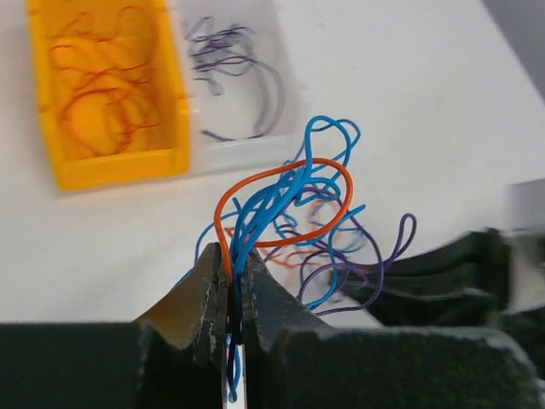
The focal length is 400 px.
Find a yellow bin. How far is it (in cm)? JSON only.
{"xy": [112, 103], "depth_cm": 41.6}
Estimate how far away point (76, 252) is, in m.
0.379
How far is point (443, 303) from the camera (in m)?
0.264
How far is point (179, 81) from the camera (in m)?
0.357
